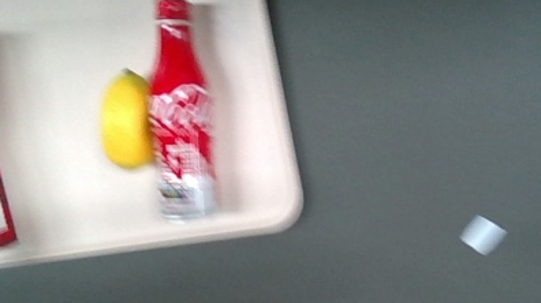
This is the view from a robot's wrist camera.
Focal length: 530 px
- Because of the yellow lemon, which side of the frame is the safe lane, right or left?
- Right
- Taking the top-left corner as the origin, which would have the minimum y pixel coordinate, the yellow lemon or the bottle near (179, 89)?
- The bottle
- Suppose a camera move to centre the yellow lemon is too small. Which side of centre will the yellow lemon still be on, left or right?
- Left
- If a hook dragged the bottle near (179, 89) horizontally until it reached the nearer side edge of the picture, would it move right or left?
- Left
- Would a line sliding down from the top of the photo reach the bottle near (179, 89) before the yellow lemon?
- Yes
